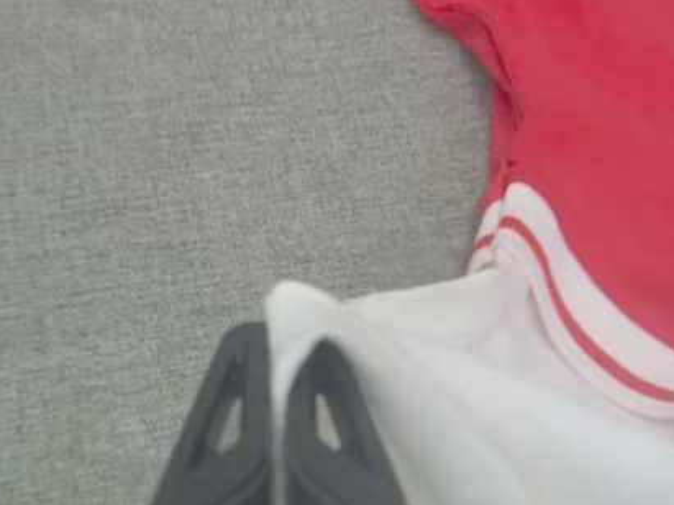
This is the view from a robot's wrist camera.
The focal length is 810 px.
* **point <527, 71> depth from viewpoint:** 203 millimetres.
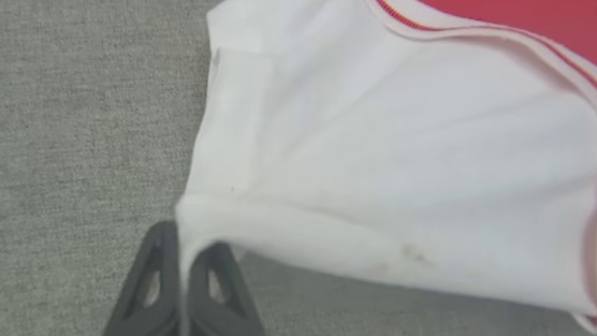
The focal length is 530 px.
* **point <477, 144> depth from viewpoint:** 157 millimetres.
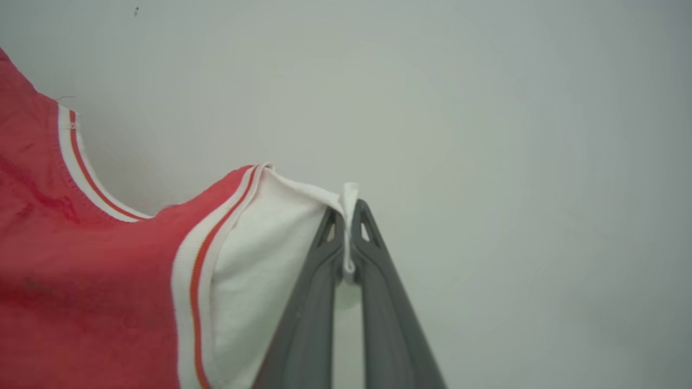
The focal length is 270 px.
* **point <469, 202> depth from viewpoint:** 294 millimetres.
